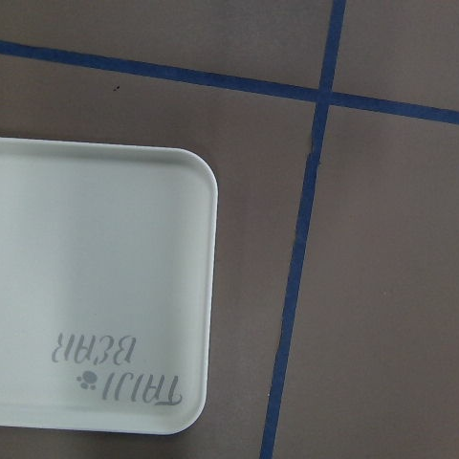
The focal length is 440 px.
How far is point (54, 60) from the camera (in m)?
0.338
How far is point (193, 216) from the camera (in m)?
0.346
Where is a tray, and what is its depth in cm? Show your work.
Location: (75, 248)
Edges: (61, 427), (78, 143)
Size in pixels = sqrt((78 - 61)^2 + (427 - 143)^2) = 285 px
Physical size: about 22.6 cm
Depth = focal length * physical size / size in pixels = 440 * 22.6 / 285 = 34.9 cm
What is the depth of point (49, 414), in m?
0.354
